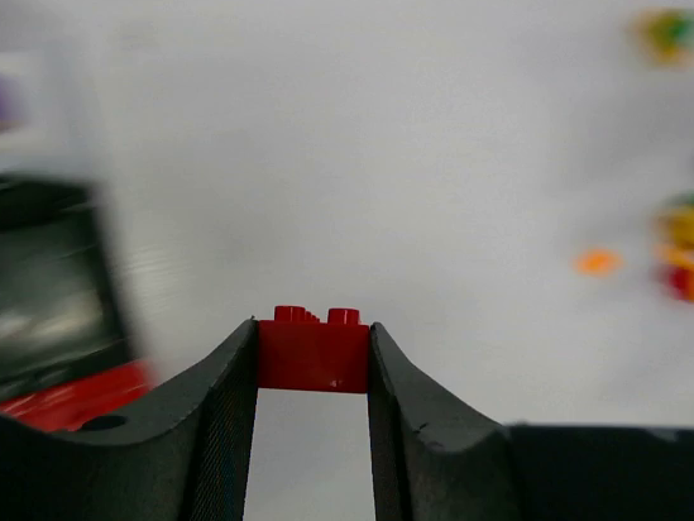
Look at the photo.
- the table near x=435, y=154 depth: 45.8 cm
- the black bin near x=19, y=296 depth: 32.3 cm
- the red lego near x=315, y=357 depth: 13.9 cm
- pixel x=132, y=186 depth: 36.0 cm
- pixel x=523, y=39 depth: 51.5 cm
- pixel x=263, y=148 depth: 40.0 cm
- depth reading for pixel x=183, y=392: 8.9 cm
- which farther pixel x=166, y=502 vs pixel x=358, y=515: Pixel x=358, y=515
